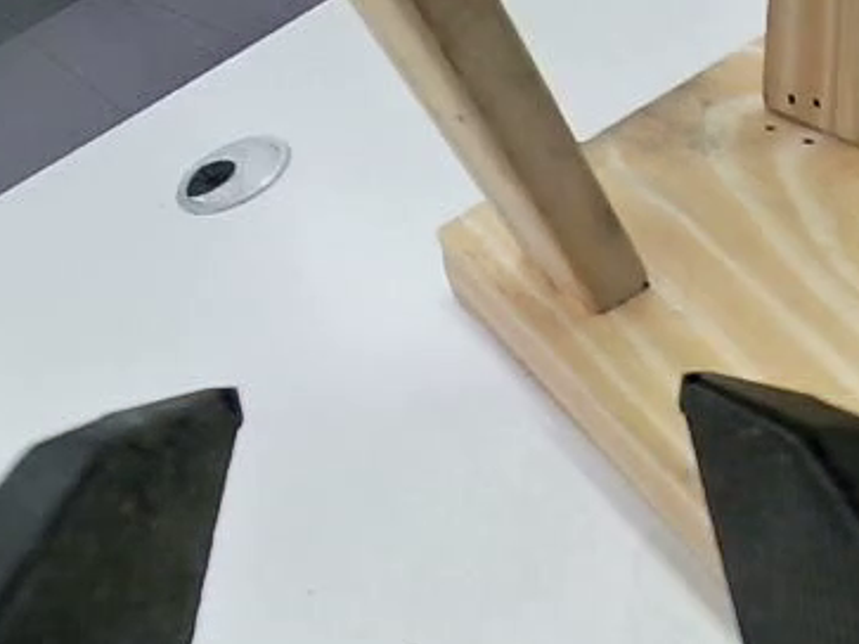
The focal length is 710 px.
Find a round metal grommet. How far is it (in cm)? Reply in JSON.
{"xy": [244, 169], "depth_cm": 35.4}
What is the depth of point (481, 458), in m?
0.20
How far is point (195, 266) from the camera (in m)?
0.31
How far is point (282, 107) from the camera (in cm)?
38.6
